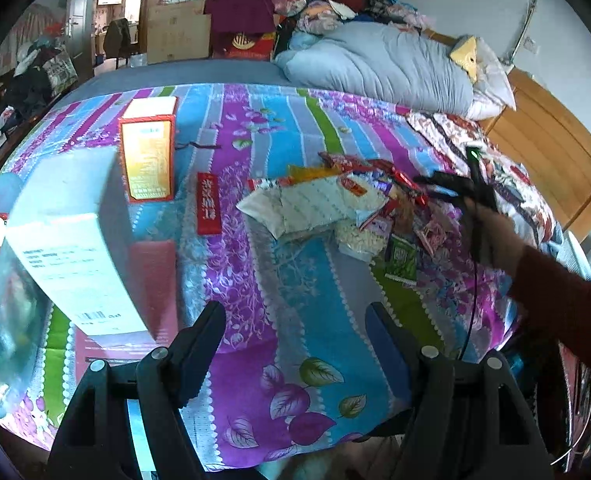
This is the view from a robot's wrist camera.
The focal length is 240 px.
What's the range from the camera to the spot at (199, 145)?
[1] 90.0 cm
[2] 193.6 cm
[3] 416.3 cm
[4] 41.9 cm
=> 4
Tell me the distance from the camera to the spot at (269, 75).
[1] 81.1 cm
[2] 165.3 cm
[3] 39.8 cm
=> 1
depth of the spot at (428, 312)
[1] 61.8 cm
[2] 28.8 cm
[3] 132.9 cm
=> 2
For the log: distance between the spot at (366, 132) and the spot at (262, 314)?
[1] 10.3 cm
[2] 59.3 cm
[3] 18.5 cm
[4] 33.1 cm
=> 2
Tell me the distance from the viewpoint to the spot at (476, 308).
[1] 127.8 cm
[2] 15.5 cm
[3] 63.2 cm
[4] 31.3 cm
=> 4
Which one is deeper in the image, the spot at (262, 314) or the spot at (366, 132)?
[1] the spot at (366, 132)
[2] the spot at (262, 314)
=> 1
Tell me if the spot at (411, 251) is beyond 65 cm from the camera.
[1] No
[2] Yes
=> 1
